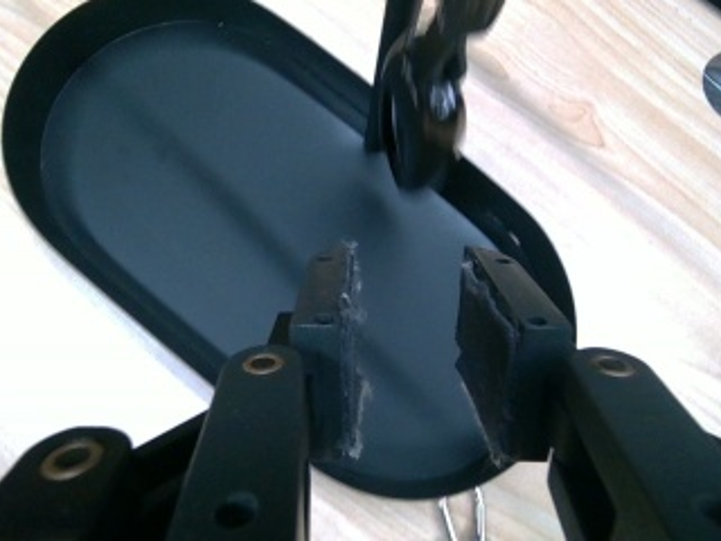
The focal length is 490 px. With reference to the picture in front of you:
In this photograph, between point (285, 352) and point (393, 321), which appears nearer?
point (285, 352)

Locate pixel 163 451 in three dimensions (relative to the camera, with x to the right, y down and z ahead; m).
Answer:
(-0.026, 0.024, 0.064)

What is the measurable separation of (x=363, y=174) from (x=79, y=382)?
17.3cm

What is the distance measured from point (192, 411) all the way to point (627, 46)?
316 mm

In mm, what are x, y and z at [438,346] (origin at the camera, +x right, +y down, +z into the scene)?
(39, 38, 247)

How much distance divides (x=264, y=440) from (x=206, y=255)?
0.20m

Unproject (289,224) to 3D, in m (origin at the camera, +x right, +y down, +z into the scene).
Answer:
(-0.036, -0.024, 0.252)

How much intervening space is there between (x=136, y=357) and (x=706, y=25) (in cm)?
37.5

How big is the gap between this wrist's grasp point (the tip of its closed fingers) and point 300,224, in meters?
0.15

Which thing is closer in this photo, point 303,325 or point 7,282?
point 303,325

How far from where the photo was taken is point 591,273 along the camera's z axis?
26.1 centimetres

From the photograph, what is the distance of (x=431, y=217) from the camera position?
25.7 cm

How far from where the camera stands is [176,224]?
0.25 meters

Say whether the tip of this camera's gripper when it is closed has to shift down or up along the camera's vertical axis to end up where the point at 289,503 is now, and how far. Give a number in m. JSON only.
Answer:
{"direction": "down", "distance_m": 0.017}

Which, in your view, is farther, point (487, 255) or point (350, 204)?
point (350, 204)

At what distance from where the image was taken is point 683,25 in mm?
290

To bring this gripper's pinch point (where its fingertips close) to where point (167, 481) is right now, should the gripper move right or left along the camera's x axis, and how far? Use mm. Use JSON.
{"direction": "left", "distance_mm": 36}

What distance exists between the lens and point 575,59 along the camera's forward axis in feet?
0.93

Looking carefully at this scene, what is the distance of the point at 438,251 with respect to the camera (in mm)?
254

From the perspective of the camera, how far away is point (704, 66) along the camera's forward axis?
287mm

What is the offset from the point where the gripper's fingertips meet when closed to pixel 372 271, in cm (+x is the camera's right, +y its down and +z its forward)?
(-0.4, -0.6, 13.9)

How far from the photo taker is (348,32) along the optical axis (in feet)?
0.90

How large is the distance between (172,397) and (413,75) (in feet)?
0.60

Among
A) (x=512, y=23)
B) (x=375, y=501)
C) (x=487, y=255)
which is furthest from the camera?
(x=512, y=23)

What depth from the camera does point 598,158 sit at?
0.894 feet

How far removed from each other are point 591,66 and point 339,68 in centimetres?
15.0

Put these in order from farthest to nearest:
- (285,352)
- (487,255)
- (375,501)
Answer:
(375,501) → (487,255) → (285,352)
